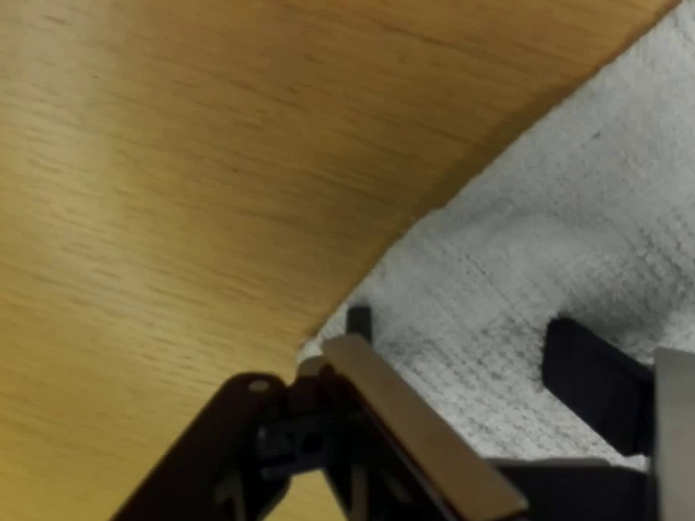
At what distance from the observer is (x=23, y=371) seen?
0.652ft

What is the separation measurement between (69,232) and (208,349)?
0.189 ft

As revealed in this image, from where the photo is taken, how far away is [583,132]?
13.6 centimetres

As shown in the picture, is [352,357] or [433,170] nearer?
[352,357]

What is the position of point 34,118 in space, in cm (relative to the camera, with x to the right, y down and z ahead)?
(-9.2, -4.2, 16.2)

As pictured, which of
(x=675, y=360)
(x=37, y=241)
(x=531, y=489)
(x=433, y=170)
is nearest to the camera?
(x=531, y=489)

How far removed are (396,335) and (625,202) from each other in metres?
0.07

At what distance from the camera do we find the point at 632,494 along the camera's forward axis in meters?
0.09

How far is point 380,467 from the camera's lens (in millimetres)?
95

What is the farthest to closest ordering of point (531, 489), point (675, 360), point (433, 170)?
point (433, 170)
point (675, 360)
point (531, 489)

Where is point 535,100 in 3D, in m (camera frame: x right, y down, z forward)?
(0.048, -0.041, 0.137)

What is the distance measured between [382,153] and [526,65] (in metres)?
0.04

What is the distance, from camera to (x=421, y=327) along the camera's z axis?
0.538 feet

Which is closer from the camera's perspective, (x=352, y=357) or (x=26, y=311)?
(x=352, y=357)

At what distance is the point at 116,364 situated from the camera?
7.52 inches

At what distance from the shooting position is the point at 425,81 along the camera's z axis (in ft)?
0.46

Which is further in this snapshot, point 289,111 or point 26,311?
point 26,311

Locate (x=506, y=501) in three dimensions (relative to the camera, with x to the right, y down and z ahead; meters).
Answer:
(0.022, 0.033, 0.072)

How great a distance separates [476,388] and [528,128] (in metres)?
0.08

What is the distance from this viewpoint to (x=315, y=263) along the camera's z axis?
16.4 centimetres

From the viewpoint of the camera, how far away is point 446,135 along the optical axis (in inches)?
5.64

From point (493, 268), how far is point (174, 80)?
0.342 feet

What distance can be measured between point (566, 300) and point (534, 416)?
41 millimetres
